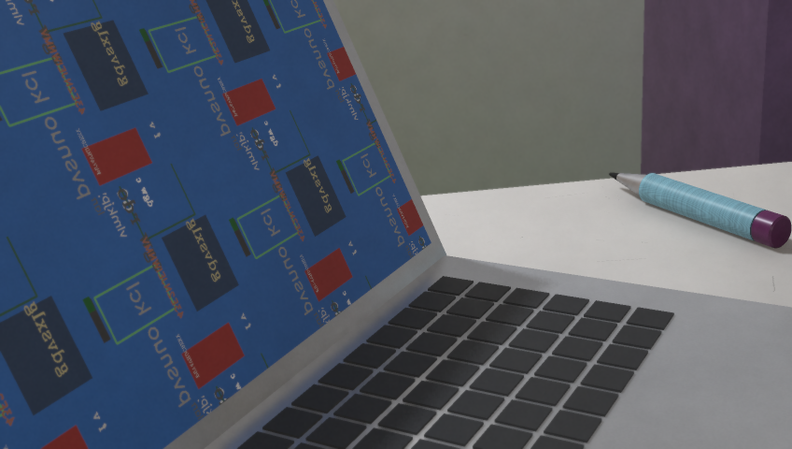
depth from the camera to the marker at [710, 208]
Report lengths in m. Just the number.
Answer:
0.586
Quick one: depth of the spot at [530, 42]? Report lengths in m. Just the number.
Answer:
2.880
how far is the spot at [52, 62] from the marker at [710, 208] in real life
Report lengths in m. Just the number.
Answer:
0.357
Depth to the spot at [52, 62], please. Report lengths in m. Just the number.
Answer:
0.383
